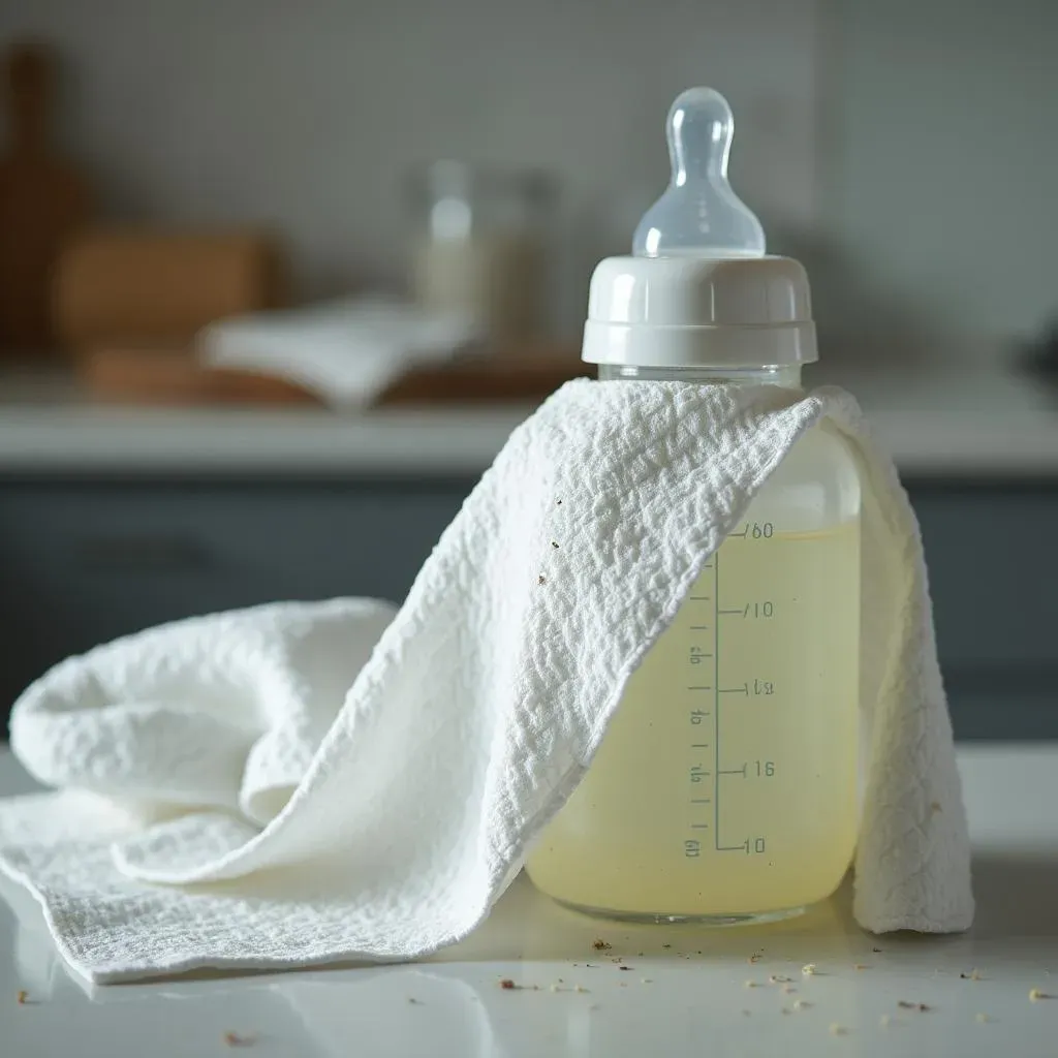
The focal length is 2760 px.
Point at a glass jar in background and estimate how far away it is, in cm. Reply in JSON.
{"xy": [483, 246], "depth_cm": 153.0}
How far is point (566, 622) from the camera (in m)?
0.65
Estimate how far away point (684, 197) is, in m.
0.68
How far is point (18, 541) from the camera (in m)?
1.25
